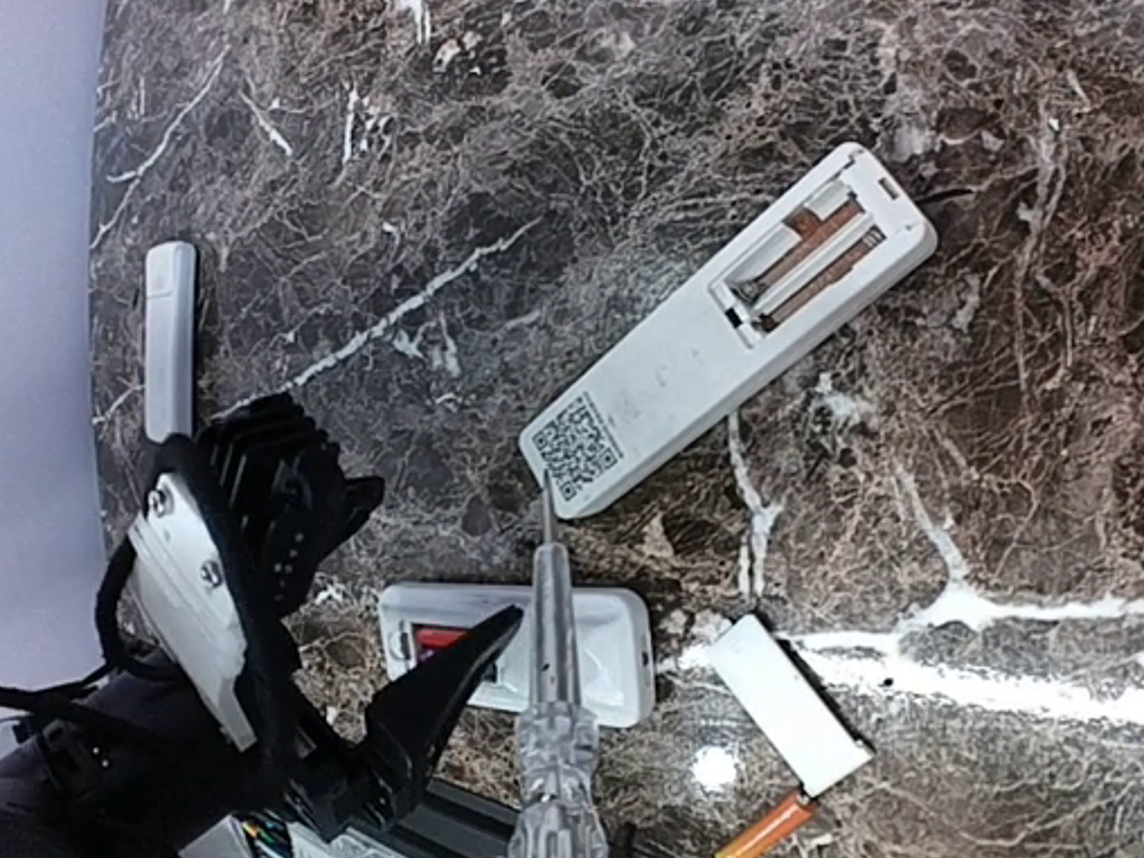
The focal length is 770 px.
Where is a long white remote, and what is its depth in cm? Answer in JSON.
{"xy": [841, 235], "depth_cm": 19.5}
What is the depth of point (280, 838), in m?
0.472
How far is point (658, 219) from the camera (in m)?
0.244
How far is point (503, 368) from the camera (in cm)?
29.4
